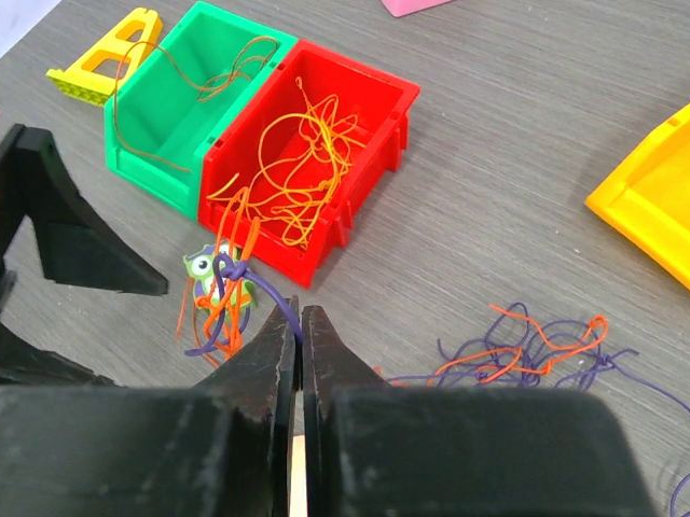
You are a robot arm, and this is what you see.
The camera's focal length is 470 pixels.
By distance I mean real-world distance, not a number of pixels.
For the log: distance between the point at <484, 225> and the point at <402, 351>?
About 131 mm.
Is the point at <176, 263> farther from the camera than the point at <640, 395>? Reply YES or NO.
YES.
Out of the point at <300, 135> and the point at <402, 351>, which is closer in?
The point at <402, 351>.
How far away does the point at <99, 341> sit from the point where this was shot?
About 404 mm.
